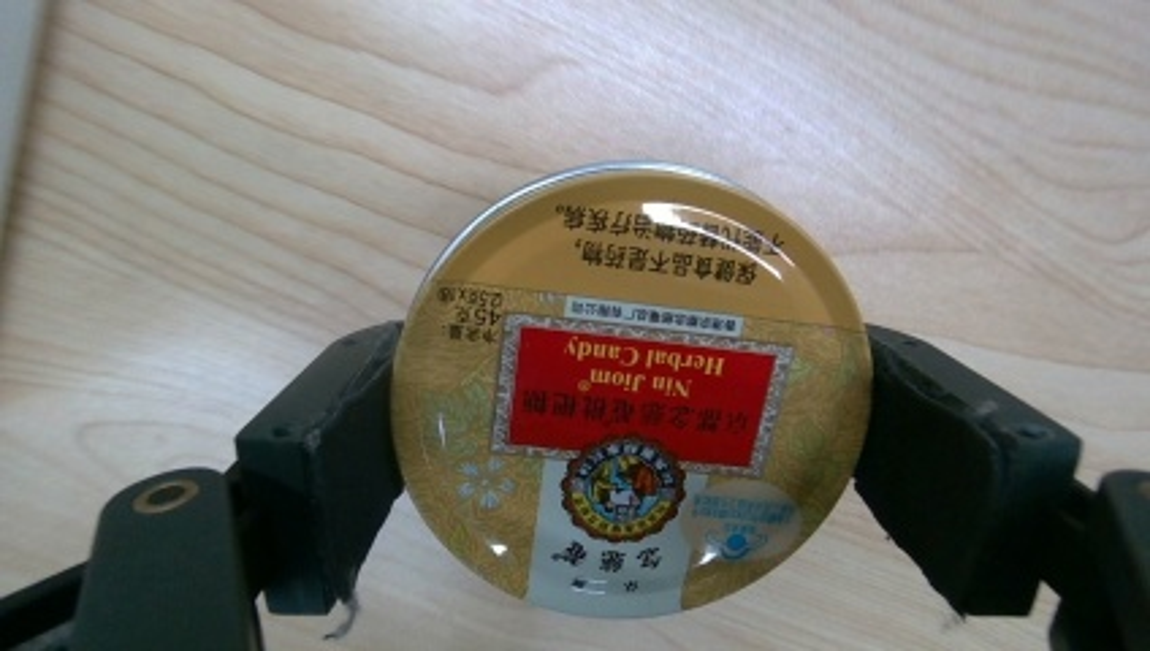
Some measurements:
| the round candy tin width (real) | 6.8 cm |
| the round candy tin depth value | 8.2 cm |
